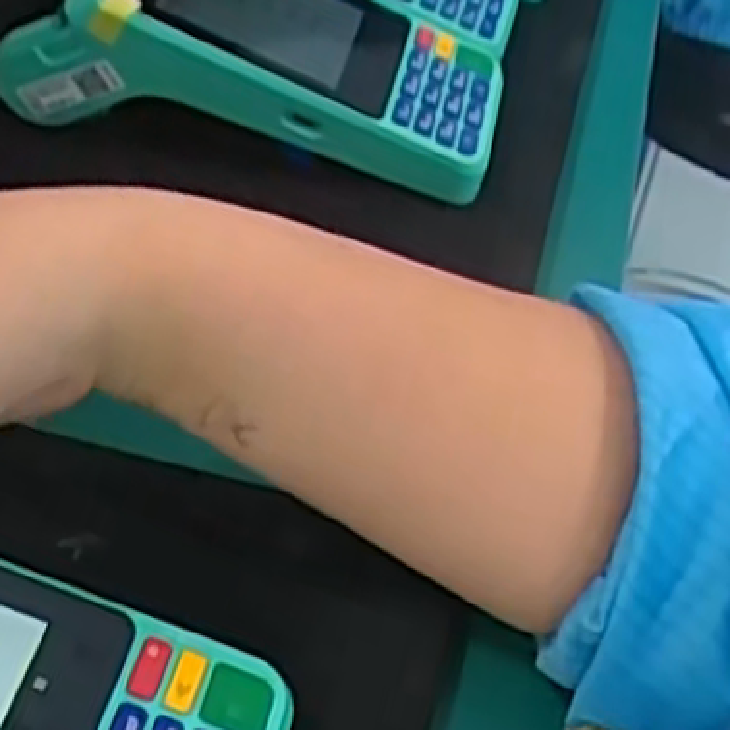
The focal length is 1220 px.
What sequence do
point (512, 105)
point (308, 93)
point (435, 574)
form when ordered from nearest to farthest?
point (435, 574) → point (308, 93) → point (512, 105)

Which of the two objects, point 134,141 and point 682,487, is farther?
point 134,141

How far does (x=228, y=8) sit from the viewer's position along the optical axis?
42.6 cm

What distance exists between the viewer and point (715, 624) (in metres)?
0.277

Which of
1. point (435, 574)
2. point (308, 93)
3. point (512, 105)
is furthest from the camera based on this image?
point (512, 105)

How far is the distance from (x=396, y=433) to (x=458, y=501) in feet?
0.075

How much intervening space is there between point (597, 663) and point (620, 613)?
1.6 centimetres

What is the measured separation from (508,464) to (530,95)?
25.3cm

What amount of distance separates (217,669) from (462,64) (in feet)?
0.865

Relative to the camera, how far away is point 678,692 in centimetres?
28.4

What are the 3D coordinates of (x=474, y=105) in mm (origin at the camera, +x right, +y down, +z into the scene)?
(40, -96, 442)

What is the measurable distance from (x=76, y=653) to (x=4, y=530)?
6.3cm

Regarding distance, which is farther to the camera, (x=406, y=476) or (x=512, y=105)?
(x=512, y=105)

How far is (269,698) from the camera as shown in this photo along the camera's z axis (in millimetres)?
283

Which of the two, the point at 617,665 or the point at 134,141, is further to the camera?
the point at 134,141

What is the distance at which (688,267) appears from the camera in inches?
66.04

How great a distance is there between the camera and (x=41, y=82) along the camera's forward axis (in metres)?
0.424

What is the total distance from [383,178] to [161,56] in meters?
0.087

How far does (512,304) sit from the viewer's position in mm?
310

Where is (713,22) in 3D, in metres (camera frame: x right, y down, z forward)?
(0.286, -0.282, 0.973)

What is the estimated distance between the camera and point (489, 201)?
0.433 m

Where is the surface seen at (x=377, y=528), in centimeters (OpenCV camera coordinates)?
(0.3, 4.0, 30.0)

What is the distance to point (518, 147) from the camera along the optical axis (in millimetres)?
462
